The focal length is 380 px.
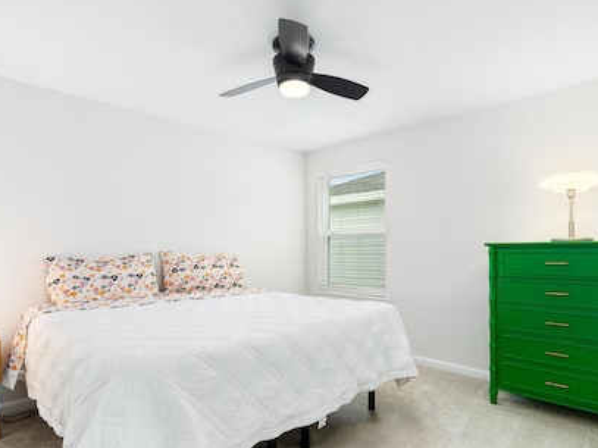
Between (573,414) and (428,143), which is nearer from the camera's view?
(573,414)

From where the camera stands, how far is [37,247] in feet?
9.44

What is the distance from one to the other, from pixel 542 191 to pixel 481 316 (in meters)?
1.12

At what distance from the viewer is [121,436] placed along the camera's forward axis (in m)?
1.26

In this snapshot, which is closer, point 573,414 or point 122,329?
point 122,329

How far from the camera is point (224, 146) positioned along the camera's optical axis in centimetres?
406

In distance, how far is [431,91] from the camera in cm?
299

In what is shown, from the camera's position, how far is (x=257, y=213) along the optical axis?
14.1 feet

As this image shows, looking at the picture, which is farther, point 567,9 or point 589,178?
point 589,178

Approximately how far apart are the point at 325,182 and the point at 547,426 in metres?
3.21

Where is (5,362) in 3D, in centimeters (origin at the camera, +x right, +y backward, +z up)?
(-204, -267, -97)

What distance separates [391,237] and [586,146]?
1765 mm

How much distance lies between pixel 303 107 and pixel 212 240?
61.5 inches

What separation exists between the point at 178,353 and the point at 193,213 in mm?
2398

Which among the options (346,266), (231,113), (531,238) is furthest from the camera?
(346,266)

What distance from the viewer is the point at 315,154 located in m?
4.73

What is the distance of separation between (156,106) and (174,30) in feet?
4.10

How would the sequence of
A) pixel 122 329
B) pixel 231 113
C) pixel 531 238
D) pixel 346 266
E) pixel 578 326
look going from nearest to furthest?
pixel 122 329, pixel 578 326, pixel 531 238, pixel 231 113, pixel 346 266

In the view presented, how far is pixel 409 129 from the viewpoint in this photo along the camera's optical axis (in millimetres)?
3810

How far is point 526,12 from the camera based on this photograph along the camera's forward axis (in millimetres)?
1995

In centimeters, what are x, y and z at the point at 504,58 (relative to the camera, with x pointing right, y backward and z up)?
(131, -246, 104)

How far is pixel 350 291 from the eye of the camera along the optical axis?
4.33 metres

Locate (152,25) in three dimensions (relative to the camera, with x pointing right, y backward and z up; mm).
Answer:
(-789, -2181, 1065)
